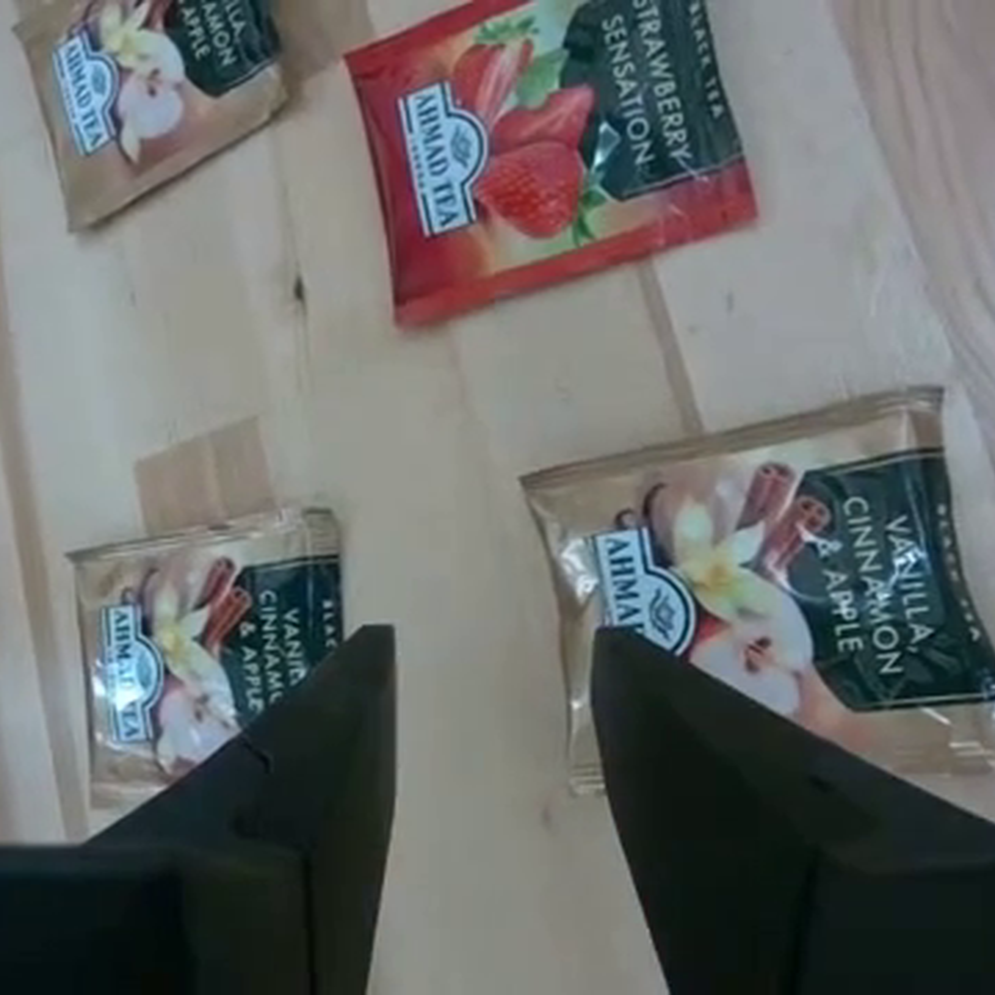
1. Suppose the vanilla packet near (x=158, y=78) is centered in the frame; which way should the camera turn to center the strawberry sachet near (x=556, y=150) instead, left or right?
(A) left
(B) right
B
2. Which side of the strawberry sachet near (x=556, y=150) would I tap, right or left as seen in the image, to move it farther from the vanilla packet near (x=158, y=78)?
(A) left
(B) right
A
